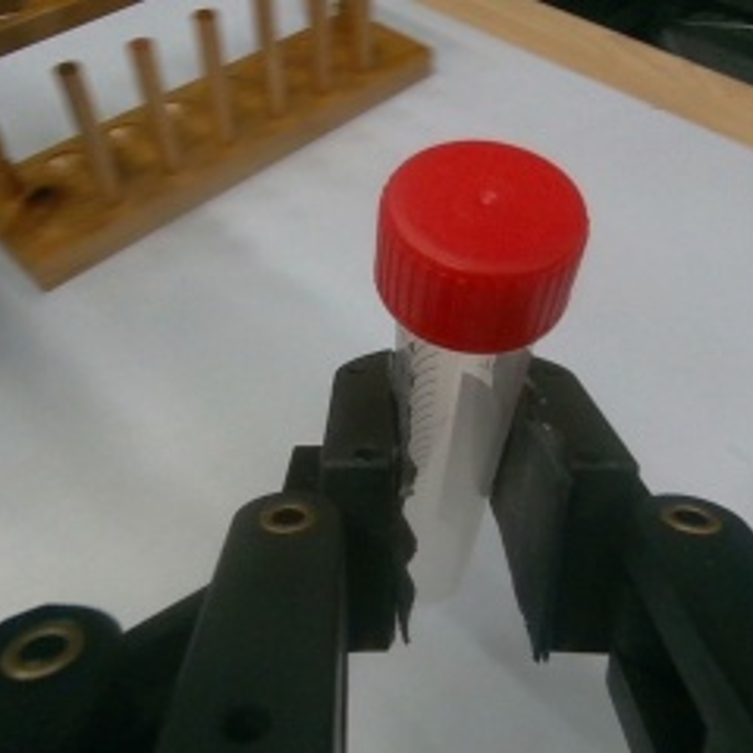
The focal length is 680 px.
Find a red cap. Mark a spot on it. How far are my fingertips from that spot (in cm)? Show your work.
Where the fingertips would meet: pixel (435, 415), depth: about 11.2 cm
Red cap: pixel (481, 211), depth: about 5.4 cm
Ahead = object depth - fingertip depth = 5.4 - 11.2 = -5.8 cm
Right of the fingertips: about -0.1 cm
Down from the fingertips: about -2.0 cm
Distance = sqrt(ahead^2 + right^2 + down^2) = sqrt((-5.8)^2 + (-0.1)^2 + (-2.0)^2) = 6.1 cm
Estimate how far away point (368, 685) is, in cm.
18.7
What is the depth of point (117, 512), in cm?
21.8
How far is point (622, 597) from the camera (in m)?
0.074
